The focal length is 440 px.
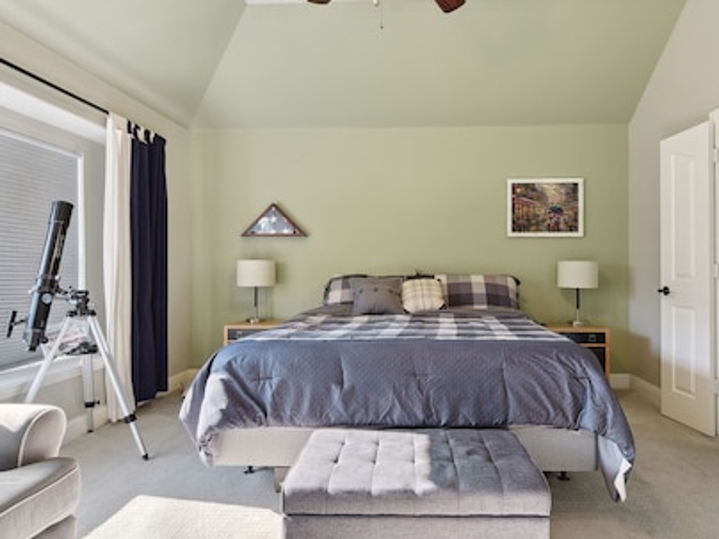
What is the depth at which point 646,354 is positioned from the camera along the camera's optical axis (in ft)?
11.6

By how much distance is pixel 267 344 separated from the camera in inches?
88.2

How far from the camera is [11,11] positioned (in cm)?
240

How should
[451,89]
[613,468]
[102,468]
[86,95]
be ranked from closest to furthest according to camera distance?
1. [613,468]
2. [102,468]
3. [86,95]
4. [451,89]

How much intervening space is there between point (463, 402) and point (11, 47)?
2.95 m

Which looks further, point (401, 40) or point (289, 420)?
point (401, 40)

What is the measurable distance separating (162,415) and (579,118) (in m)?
4.24

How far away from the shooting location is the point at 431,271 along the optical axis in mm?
4117

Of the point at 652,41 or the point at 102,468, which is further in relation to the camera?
the point at 652,41

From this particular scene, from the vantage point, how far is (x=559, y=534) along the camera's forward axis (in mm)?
1755

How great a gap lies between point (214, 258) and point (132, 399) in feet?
5.06

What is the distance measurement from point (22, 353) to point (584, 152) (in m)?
4.61

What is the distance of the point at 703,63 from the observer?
9.16 feet

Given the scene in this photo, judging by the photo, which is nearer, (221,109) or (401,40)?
(401,40)

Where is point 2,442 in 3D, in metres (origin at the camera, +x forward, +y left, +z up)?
(1.53, 1.13, -0.55)

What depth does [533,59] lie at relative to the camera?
340cm

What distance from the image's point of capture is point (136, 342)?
3.45 m

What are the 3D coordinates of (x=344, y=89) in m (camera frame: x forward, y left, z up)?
(3.84, 0.11, 1.56)

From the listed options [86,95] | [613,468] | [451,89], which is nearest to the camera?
[613,468]

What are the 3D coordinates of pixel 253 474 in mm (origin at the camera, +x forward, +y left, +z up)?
(2420, 545, -1086)

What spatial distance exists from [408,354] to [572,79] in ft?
9.50

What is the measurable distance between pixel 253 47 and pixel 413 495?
348 cm

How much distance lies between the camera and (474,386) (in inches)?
78.0
